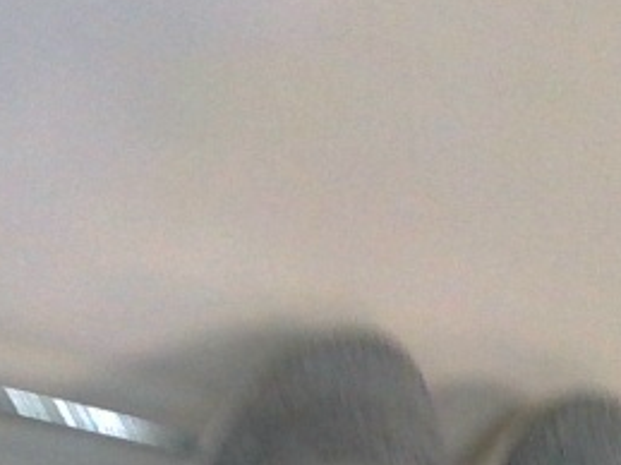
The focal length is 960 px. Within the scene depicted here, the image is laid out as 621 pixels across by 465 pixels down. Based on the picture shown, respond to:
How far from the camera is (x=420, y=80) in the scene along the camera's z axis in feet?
0.871

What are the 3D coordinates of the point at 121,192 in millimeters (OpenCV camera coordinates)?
(-58, -12, 296)

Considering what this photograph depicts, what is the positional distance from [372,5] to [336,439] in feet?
0.385

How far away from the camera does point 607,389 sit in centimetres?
34.9

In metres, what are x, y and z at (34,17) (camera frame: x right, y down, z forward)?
(-0.072, -0.055, 0.259)

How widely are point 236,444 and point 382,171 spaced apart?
0.304ft

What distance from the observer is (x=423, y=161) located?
11.18 inches

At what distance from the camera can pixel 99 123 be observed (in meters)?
0.280

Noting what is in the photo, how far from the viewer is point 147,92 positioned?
0.272 metres

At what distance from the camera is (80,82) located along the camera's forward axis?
10.68 inches

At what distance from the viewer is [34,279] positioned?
12.60 inches

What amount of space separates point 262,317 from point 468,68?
0.115m

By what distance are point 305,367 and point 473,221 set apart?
0.069m

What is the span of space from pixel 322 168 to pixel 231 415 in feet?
0.273

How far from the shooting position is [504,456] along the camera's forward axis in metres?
0.351

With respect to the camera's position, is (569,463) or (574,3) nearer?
(574,3)

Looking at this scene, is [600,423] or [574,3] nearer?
[574,3]

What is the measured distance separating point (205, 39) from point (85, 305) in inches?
4.38

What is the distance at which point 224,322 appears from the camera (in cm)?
33.2

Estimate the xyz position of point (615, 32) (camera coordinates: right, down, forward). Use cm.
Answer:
(7.7, -4.9, 25.4)
